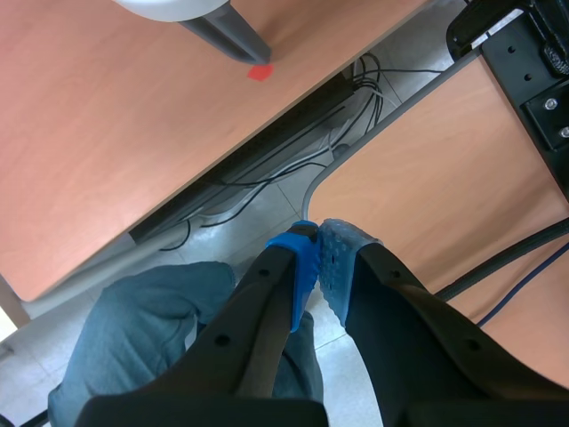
<question>I'd like to know how much farther the spot at [8, 301] is than the spot at [371, 279] from where the camera is. Measure in centimeters.</question>
<answer>44.3</answer>
<question>Is the distance from the camera to the spot at [69, 84] smaller than the distance from the camera to the spot at [512, 111]? Reply YES or NO.</question>
<answer>NO.</answer>
<question>How far is the spot at [371, 279] located from the spot at [488, 28]? Measure in centimeters.</question>
<answer>40.5</answer>
<question>Does the camera see the spot at [24, 273] at a greater distance than the spot at [508, 334]? Reply YES or NO.</question>
<answer>YES.</answer>
<question>How much distance lies between the spot at [24, 273] and the spot at [69, 84], point to point? Measure in centimeters.</question>
<answer>29.0</answer>
<question>What distance separates the spot at [512, 111] from the spot at [8, 301]? Measure in centimeters.</question>
<answer>71.8</answer>
